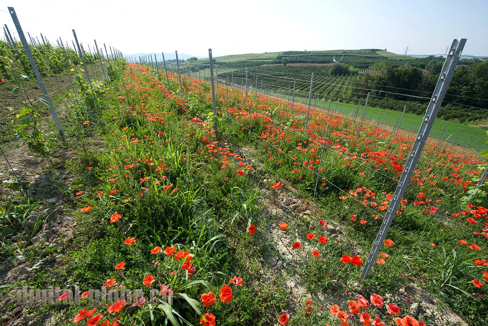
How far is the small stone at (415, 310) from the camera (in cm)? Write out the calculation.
Edges: (414, 302), (414, 316)
Actual span ≈ 12.4 cm
Apparent span = 316 − 302 = 14 px
Focal length ≈ 200 px
Distance = focal length × actual span / apparent span = 200 × 12.4 / 14 = 177.1 cm
